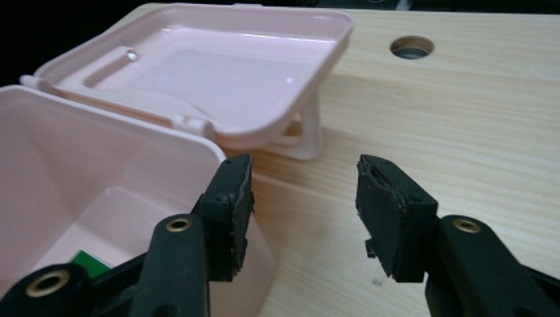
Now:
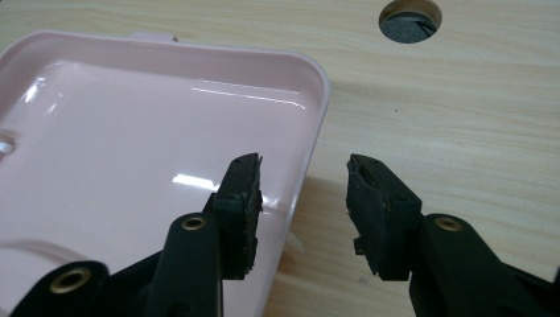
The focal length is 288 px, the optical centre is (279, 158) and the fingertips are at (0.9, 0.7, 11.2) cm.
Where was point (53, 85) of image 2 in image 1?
[168, 40]
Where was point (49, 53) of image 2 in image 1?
[173, 19]
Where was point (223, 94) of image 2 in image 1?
[278, 39]
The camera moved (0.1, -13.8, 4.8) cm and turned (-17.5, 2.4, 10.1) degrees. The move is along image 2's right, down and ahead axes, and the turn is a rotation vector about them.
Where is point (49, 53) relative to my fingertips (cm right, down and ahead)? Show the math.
Same point in image 1: (173, 19)
Lens distortion: small
With the camera's turn undone = (173, 19) rotated by (17.5, -2.4, -10.1) degrees = (96, -87)
Parallax in y = -87 - 53 = -140 px
Pixels from centre = -87 - 158 = -245 px
Depth = (focal length × move down - pixels from centre × move ahead) / parallax = (288 × (-13.8) - (-245) × 4.8) / (-140) = (-3974.4 - (-1176)) / (-140) = -2798.4 / (-140) = 20.0 cm
Right of the camera ≈ -16.2 cm
Down from the camera ≈ -7.3 cm
From the fingertips = (right, down, depth) - fingertips = (-16.2, -7.3, 20.0) - (0.9, 0.7, 11.2) = (-17.1, -8.0, 8.8) cm
Between the fingers? no
